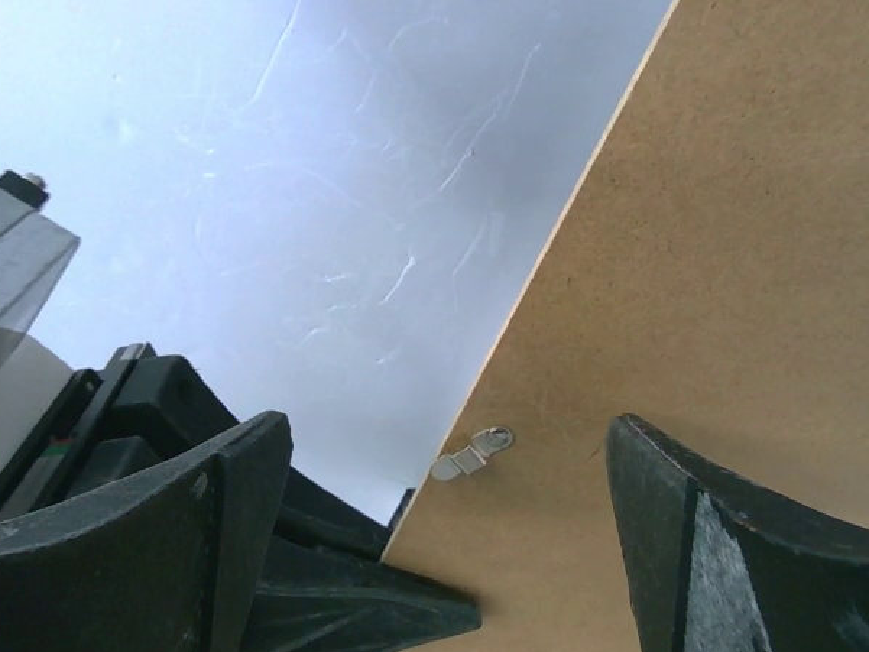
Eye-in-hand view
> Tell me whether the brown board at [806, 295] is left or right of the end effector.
Right
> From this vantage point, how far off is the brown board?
13.2 cm
